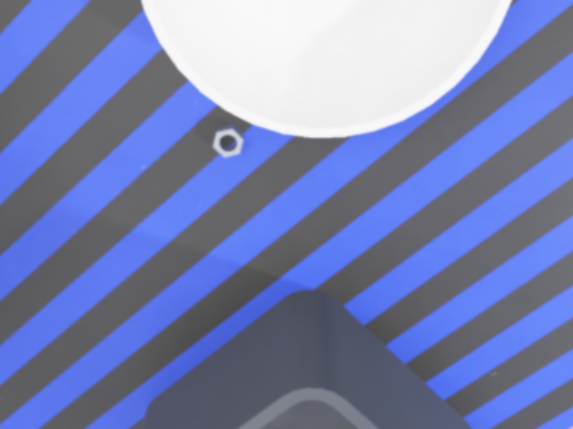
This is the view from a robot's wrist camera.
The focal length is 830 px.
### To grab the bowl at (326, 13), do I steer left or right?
Right.

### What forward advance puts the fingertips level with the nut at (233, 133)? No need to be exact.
Roughly 19 cm.

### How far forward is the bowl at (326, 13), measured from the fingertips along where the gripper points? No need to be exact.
Roughly 19 cm.

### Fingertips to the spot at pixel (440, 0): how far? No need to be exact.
Roughly 19 cm.

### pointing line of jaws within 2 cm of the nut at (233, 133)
No.

